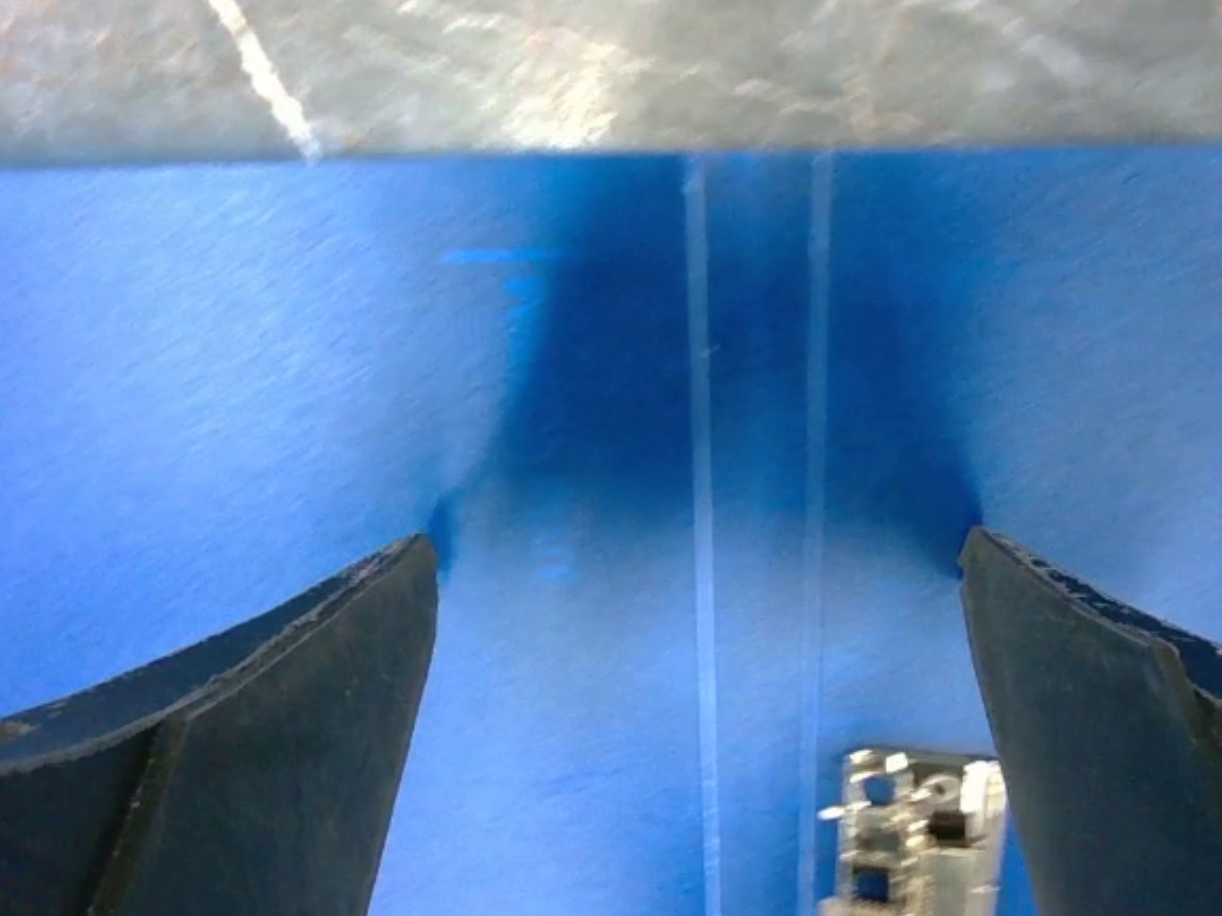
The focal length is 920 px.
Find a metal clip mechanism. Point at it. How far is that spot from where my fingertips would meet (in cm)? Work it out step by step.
Where the fingertips would meet: pixel (699, 560), depth ≈ 14.9 cm
Metal clip mechanism: pixel (919, 815), depth ≈ 17.0 cm
Ahead = object depth - fingertip depth = 17.0 - 14.9 = 2.1 cm
Right of the fingertips ≈ 4.0 cm
Down from the fingertips ≈ 5.0 cm
Distance = √(ahead² + right² + down²) = √(2.1² + 4.0² + 5.0²) = 6.7 cm
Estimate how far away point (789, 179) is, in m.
0.135
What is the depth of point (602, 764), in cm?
17.7
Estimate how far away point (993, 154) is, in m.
0.131
